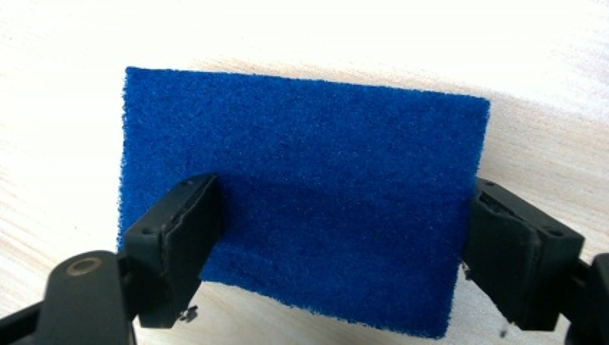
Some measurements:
Q: Give the depth of point <454, 75> relative to the camera. Tell me briefly.
A: I'd estimate 0.111 m.
Q: Less than 0.07 m between the lens and the sponge at <309, 178>? Return a boolean.
A: False
